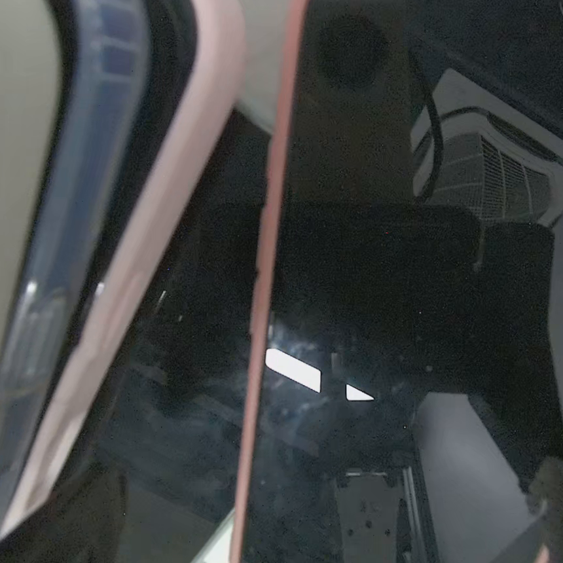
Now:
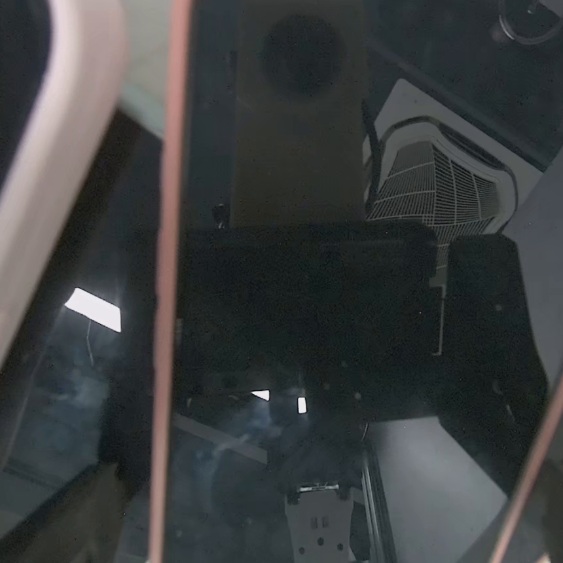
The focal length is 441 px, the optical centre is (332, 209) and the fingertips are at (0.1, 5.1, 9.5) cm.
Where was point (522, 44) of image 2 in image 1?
out of view
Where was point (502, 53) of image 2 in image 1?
[561, 42]
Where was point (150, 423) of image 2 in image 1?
[243, 377]
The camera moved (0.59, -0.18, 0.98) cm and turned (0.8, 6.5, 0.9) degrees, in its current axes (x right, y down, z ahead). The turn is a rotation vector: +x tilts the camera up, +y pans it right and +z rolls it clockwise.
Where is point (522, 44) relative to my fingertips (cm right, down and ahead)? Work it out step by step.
Match in image 1: out of view, so can't triangulate
Depth by eye ≈ 7.5 cm
Right of the camera ≈ 3.2 cm
Down from the camera ≈ -2.6 cm
From the fingertips = (right, down, depth) − fingertips = (3.2, -2.6, 7.5) − (0.1, 5.1, 9.5) = (3.1, -7.7, -2.0) cm
If I closed now, would that point be between the fingertips? no
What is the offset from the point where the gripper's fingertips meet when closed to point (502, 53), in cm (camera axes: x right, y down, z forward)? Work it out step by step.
Match in image 1: (561, 42)
Lens distortion: small
Corrected for the turn = (561, 42) rotated by (-0.8, -6.5, -0.9) degrees = (497, 54)
Shift in x = 497 − 502 = -5 px, too small to triangulate
Depth by eye ≈ 7.5 cm
Right of the camera ≈ 2.9 cm
Down from the camera ≈ -2.5 cm
From the fingertips = (right, down, depth) − fingertips = (2.9, -2.5, 7.5) − (0.1, 5.1, 9.5) = (2.8, -7.6, -2.0) cm
If I closed now, would that point be between the fingertips? no
